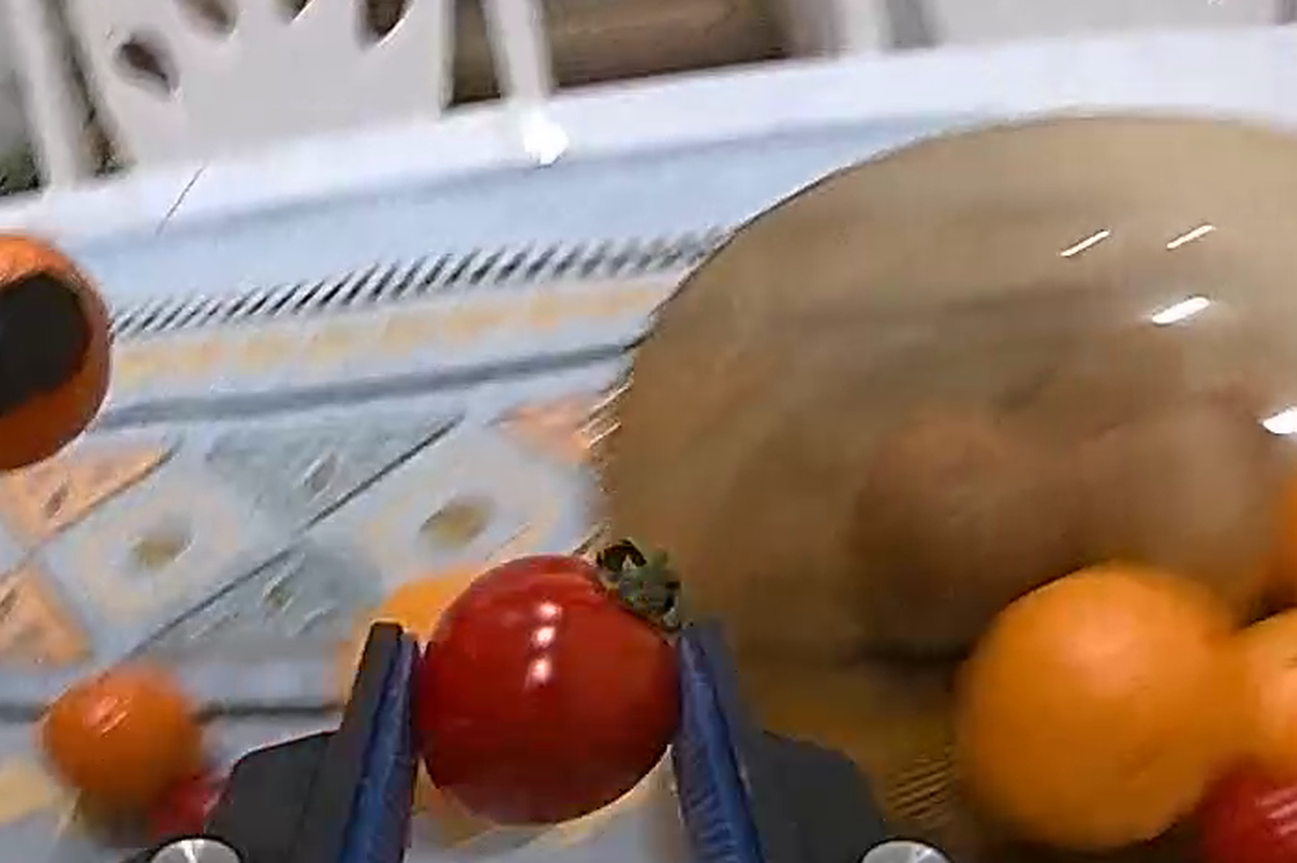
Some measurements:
Across, is the red tomato bigger than 60 mm? Write 1 for yes and 0 for no.
0
